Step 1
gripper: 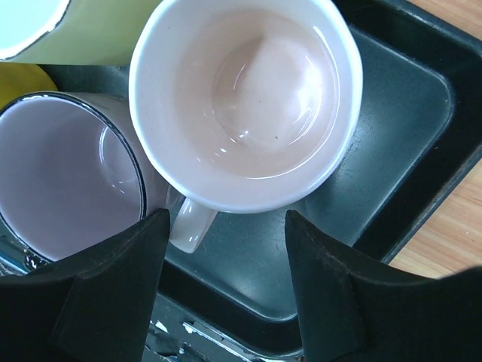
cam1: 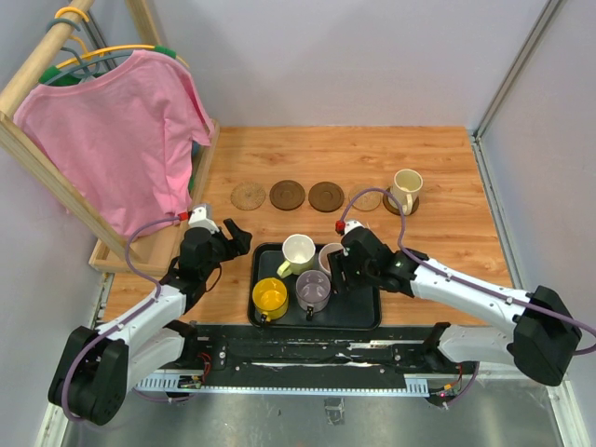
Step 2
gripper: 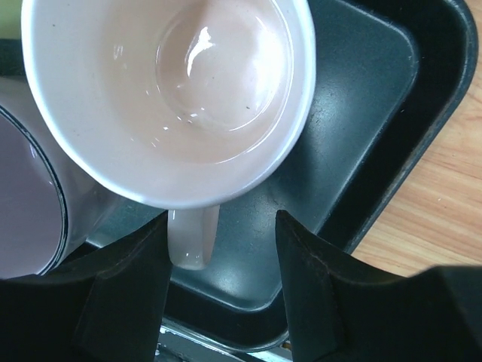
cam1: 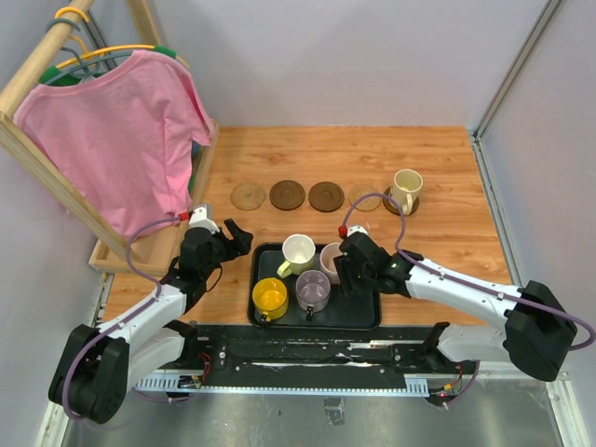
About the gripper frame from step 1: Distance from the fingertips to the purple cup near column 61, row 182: 10.2 centimeters.
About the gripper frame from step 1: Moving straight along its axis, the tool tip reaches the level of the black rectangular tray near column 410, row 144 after 5.1 centimeters.
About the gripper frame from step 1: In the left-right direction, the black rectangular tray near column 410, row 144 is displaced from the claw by 11.3 centimeters right.
